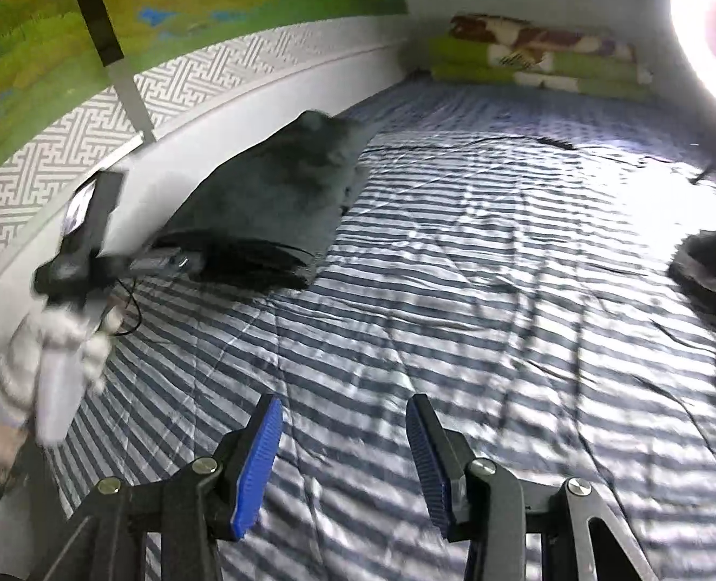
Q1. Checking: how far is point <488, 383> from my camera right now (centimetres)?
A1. 24 centimetres

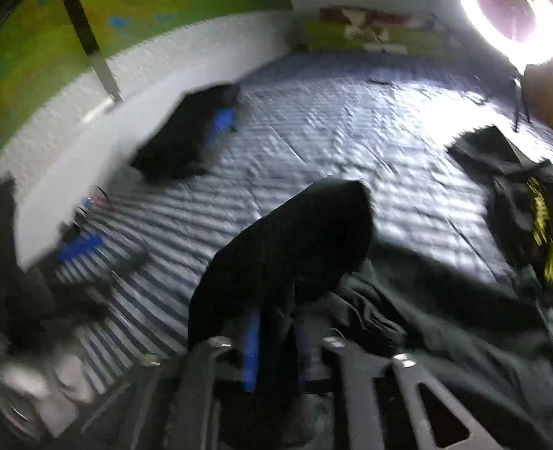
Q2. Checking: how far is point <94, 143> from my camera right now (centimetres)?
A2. 54 centimetres

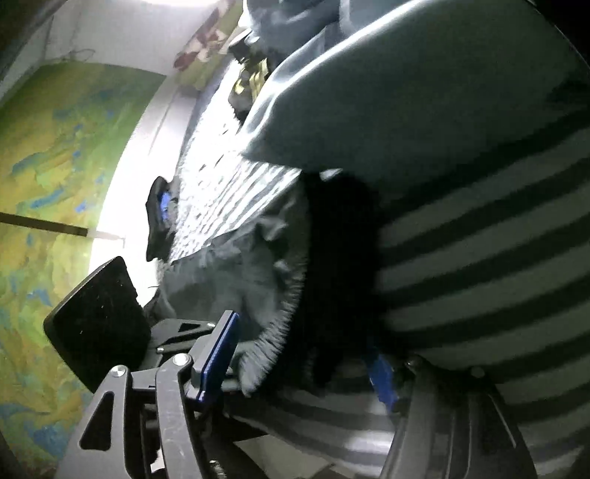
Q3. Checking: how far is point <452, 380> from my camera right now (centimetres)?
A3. 6 centimetres

